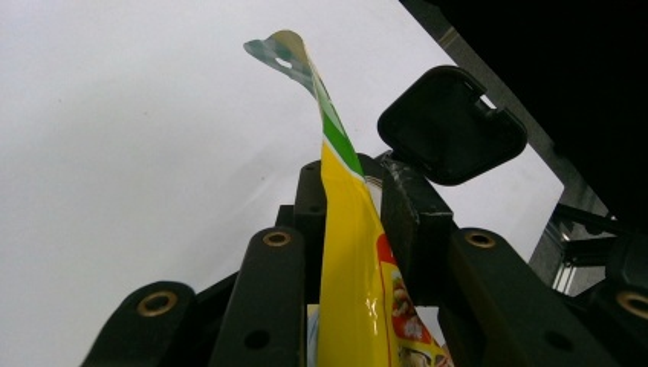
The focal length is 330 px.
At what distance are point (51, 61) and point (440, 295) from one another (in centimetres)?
31.4

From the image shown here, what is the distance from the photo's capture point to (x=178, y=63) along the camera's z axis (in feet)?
0.94

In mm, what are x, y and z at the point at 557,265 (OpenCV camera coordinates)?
(958, 336, 1338)

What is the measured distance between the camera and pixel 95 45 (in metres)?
0.27

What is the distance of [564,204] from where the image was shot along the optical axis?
144.0 cm

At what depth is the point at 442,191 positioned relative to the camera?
35.6cm

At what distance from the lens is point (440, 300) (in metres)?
0.08

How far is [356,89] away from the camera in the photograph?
350mm

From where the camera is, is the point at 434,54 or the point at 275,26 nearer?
the point at 275,26

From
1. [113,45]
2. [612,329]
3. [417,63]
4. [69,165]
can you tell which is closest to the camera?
[612,329]

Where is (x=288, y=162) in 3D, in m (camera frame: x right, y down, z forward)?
(-0.031, -0.018, 0.300)

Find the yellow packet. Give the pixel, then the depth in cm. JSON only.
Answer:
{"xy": [347, 253], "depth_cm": 7.9}

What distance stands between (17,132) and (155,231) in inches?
4.57

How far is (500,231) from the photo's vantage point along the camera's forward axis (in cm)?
37.0

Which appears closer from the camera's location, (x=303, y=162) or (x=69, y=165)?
(x=69, y=165)

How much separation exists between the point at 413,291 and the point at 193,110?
25.4 cm

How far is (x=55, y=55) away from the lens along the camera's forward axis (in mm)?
253

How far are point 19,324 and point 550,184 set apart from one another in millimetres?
535
